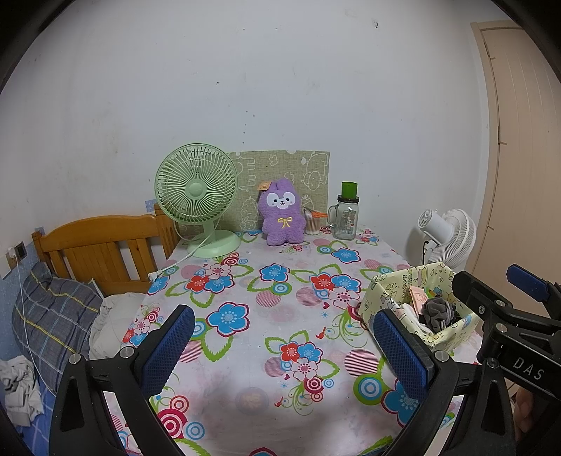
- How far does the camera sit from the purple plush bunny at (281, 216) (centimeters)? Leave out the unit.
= 65
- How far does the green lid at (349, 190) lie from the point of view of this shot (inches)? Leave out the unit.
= 25
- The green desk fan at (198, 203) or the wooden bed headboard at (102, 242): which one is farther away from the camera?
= wooden bed headboard
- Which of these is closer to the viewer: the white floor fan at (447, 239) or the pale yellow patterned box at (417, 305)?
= pale yellow patterned box
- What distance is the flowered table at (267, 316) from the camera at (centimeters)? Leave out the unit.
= 39
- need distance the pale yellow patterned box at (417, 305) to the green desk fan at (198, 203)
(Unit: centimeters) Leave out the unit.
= 51
